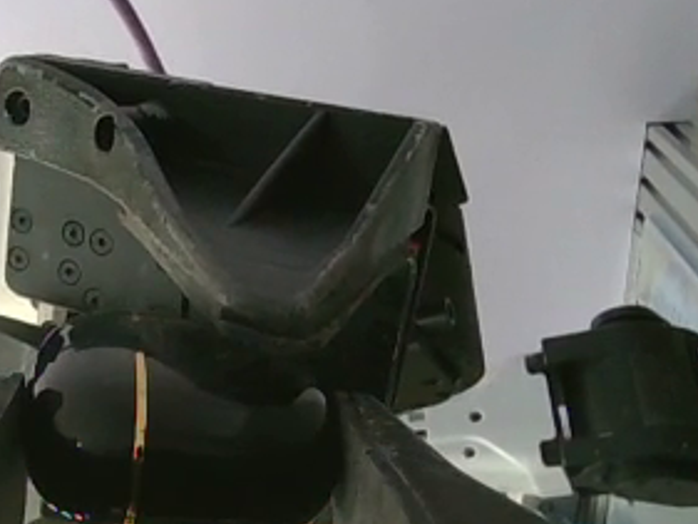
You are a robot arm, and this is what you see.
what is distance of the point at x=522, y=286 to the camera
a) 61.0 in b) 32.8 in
b
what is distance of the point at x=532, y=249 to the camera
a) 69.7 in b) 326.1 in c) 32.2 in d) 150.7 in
c
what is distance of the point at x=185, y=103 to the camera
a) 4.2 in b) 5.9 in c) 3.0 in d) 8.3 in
d
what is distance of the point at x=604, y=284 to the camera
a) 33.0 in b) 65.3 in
a
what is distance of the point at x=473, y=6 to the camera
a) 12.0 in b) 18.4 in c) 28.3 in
c
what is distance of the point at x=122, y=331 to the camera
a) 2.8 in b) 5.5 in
b
